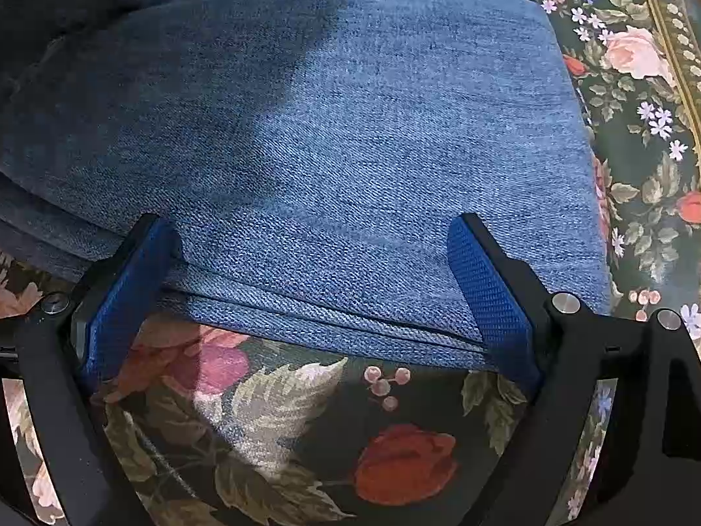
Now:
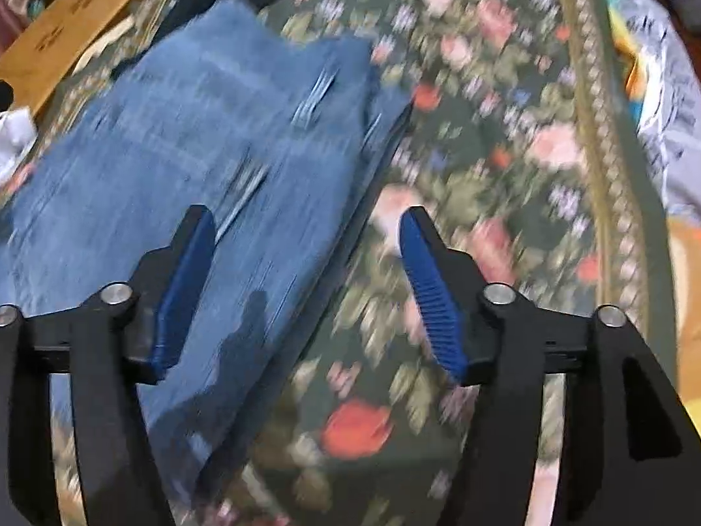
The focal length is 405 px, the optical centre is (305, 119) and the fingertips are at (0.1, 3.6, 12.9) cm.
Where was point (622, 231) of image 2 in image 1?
out of view
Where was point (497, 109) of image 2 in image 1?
[562, 9]
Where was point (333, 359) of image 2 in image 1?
[370, 357]
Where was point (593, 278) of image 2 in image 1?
[698, 218]
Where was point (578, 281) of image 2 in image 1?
[681, 221]
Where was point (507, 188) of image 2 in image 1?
[586, 102]
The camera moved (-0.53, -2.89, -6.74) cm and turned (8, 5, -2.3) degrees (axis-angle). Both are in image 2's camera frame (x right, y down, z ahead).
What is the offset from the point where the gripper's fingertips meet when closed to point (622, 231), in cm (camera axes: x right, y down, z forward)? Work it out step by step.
Match in image 1: out of view, so can't triangulate
Estimated depth ≈ 20.8 cm
Right of the camera ≈ 22.0 cm
Down from the camera ≈ 7.8 cm
From the fingertips = (right, down, depth) - fingertips = (22.0, 7.8, 20.8) - (0.1, 3.6, 12.9) = (21.9, 4.2, 7.9) cm
If I closed now, would that point be between the fingertips? no
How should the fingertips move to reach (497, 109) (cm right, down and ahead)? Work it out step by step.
Match in image 1: (562, 9)
Lens distortion: too large to triangulate
Estimated depth ≈ 33.3 cm
Right of the camera ≈ 17.2 cm
Down from the camera ≈ -0.8 cm
From the fingertips = (right, down, depth) - fingertips = (17.2, -0.8, 33.3) - (0.1, 3.6, 12.9) = (17.1, -4.4, 20.4) cm
If I closed now, would that point be between the fingertips? no
